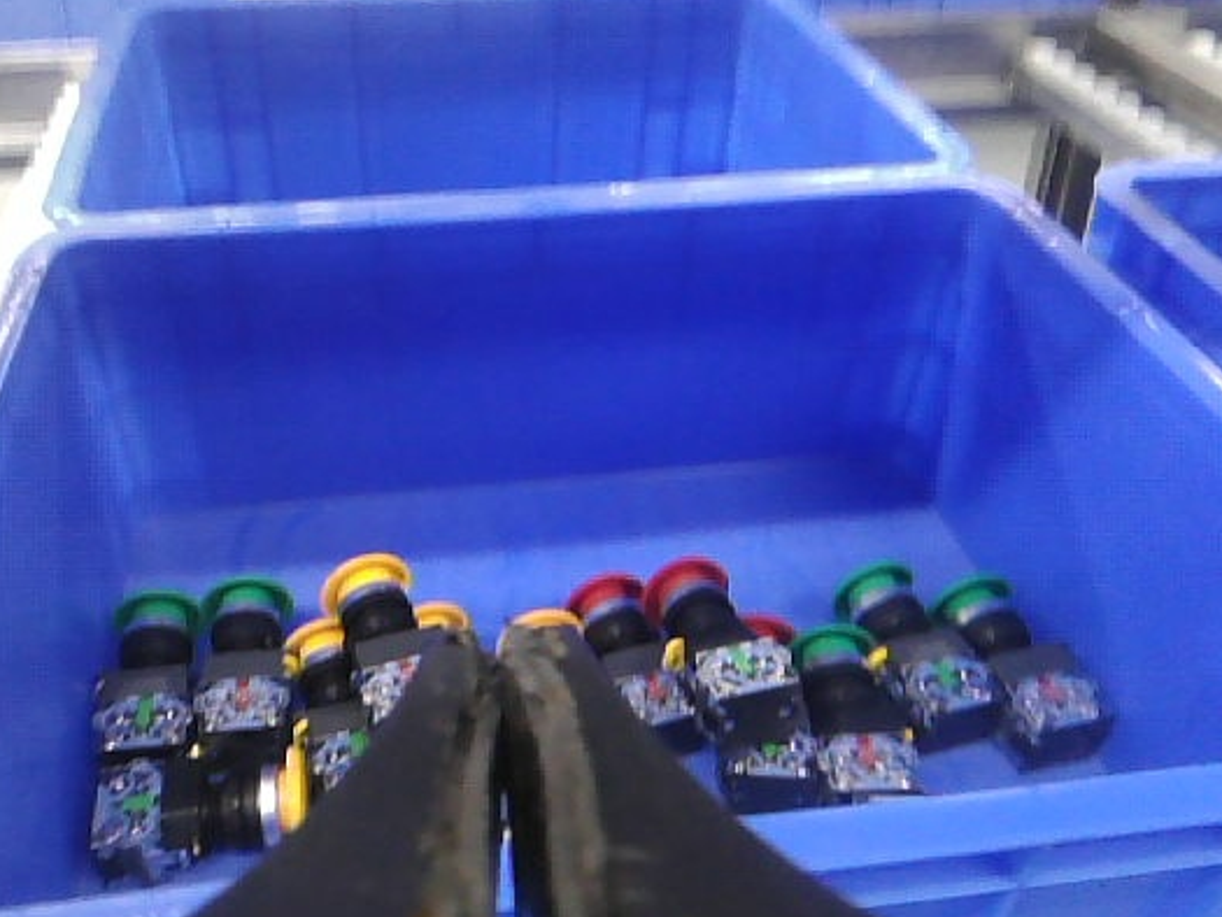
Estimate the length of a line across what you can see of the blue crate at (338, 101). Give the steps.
Physical span ≈ 42.9 cm
Edge pixels: (76, 114), (895, 85)
Span in pixels = √((895 − 76)² + (114 − 85)²) = 820 px
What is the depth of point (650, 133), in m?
0.83
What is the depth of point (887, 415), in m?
0.59
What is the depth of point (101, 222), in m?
0.48
